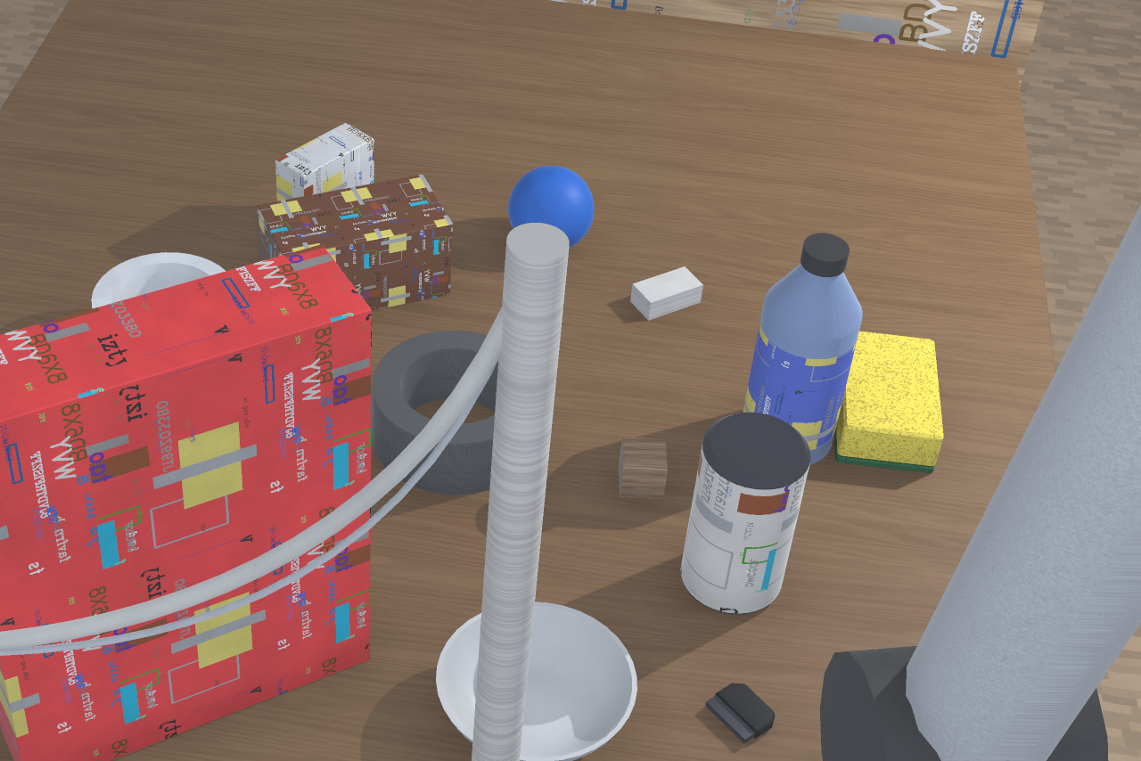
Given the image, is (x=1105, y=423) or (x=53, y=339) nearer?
(x=1105, y=423)

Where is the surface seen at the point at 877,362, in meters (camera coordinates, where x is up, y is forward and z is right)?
(0.013, 1.302, 0.219)

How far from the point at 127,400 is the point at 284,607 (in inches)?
8.10

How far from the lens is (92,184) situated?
1.444 metres

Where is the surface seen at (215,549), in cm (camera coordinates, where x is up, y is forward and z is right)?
(-9.1, 97.7, -19.1)

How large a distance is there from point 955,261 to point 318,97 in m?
0.553

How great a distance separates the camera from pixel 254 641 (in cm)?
104.3

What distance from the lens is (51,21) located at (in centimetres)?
301.0

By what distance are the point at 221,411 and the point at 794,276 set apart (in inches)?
17.07

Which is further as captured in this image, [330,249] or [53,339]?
[330,249]

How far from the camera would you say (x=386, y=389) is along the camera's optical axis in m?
1.223

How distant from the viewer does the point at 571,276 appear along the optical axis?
140.5cm

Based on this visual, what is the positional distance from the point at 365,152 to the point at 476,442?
301 millimetres

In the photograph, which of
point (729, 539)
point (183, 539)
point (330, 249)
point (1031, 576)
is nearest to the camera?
point (1031, 576)

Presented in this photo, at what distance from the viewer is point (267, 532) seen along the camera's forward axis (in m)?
0.991

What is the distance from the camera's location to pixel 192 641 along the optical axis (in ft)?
3.329

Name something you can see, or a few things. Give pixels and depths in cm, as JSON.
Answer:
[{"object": "box", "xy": [369, 237], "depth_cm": 131.2}, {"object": "ball", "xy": [553, 201], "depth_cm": 137.8}]

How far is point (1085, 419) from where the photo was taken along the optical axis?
685mm
